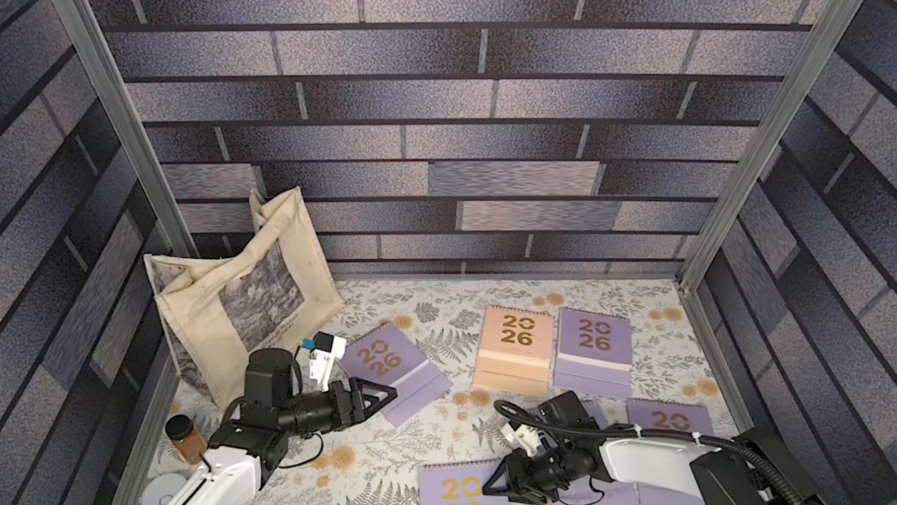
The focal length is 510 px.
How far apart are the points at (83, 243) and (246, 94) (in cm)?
38.3
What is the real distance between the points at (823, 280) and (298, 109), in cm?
96.3
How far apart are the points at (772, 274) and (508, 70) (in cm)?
63.7
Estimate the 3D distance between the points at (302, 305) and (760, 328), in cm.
93.2
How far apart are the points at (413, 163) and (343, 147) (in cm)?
14.6
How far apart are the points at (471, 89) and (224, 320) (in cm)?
61.5
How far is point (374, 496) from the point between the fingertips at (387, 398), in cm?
21.2
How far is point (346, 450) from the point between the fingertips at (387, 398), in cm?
21.5
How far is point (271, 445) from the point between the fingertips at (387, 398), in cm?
22.1
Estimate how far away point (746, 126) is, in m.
0.98
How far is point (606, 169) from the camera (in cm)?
106.4
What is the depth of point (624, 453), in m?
0.65
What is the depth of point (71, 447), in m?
0.82
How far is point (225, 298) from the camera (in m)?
0.91
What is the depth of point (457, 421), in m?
1.00
